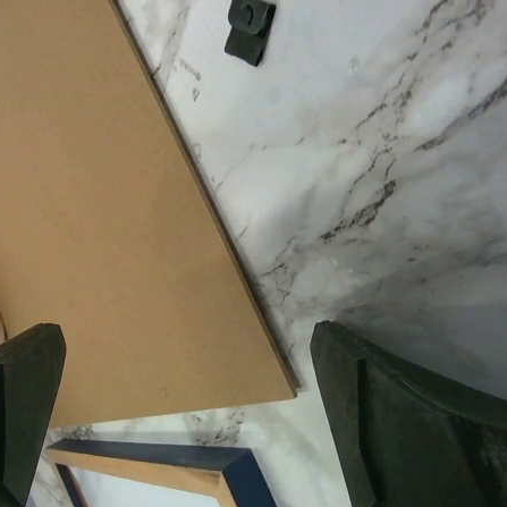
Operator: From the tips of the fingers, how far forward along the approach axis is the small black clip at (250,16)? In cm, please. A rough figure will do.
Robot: 6 centimeters
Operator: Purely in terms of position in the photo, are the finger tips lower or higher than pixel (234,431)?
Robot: higher
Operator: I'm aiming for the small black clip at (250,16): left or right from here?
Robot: right
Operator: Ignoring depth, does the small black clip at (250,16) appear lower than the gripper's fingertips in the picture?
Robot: no
